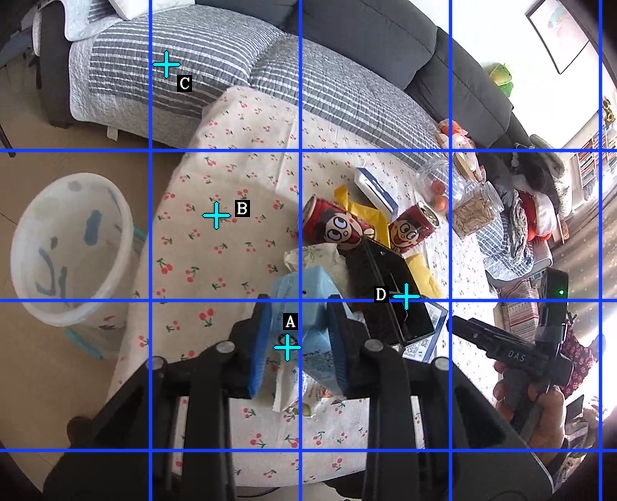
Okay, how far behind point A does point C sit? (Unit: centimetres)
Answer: ~22.2 centimetres
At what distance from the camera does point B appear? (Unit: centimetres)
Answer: ~25.4 centimetres
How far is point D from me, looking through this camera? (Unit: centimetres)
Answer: ~25.3 centimetres
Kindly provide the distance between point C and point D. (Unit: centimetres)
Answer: ~61.6 centimetres
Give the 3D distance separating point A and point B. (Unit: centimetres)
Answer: ~18.0 centimetres
